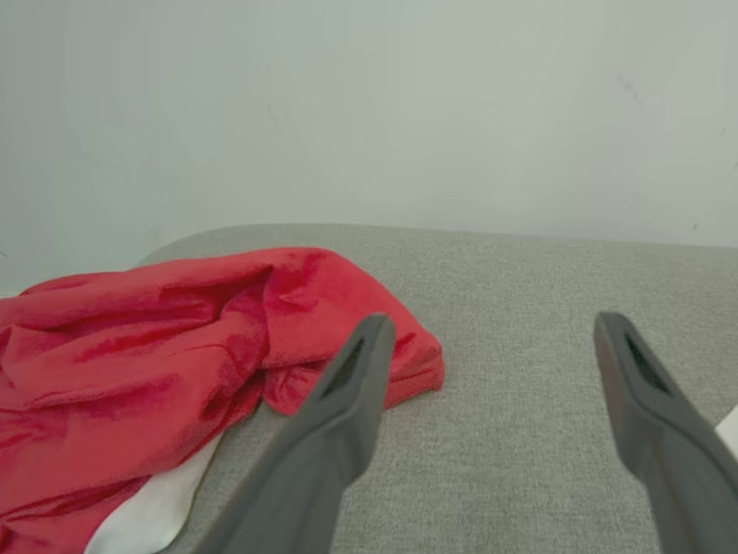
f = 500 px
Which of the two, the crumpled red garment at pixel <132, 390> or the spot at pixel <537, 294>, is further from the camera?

the spot at pixel <537, 294>

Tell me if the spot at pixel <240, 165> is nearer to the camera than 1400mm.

yes

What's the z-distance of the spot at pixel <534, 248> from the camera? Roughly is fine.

373mm

